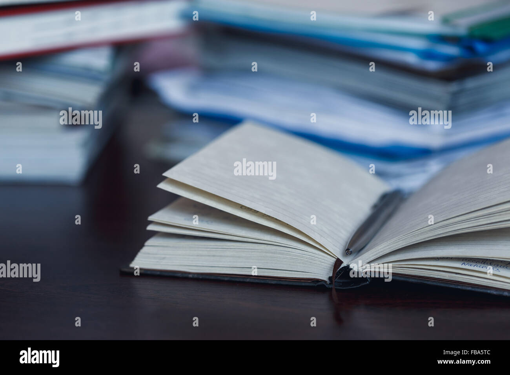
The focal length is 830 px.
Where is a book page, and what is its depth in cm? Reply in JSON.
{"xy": [280, 183], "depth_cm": 56.8}
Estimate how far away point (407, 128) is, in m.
0.718
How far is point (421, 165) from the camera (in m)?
0.711
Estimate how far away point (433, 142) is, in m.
0.703
